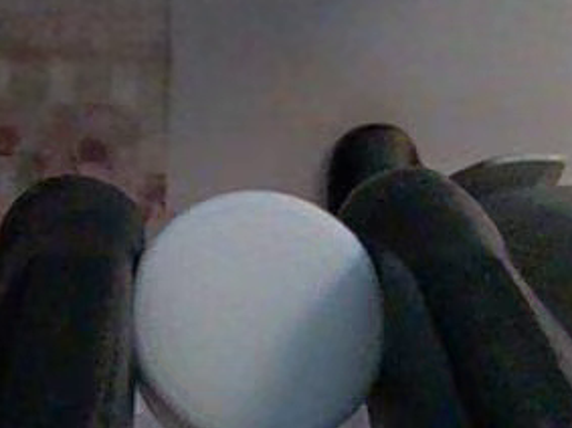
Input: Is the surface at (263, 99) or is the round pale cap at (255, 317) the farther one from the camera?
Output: surface at (263, 99)
